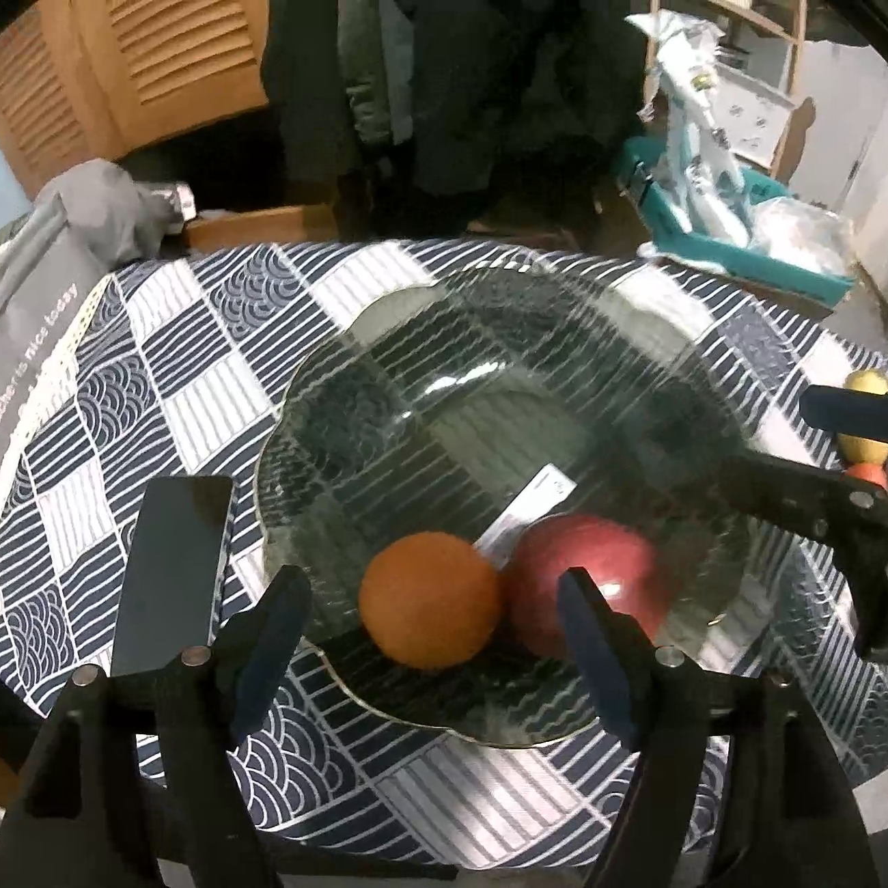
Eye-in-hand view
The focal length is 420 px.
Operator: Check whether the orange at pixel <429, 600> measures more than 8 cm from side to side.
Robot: no
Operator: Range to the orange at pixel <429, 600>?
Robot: 15.8 cm
